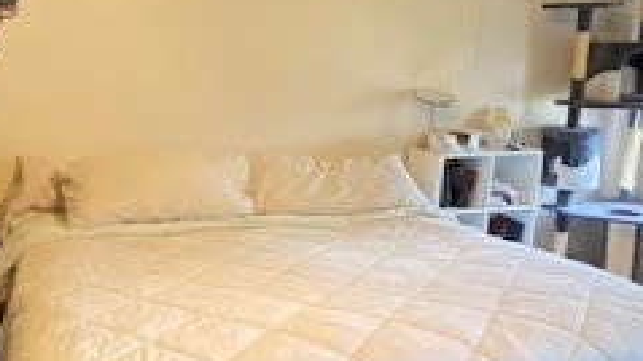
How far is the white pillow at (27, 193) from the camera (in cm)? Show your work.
Opposite edges: (54, 162), (0, 239)
Physical size ~ 39.8 cm
Size in pixels = sqrt((54 - 0)**2 + (239 - 162)**2) = 94 px
Focal length ~ 740 px
Distance from the camera = focal length * physical size / size in pixels = 740 * 39.8 / 94 = 313.3 cm
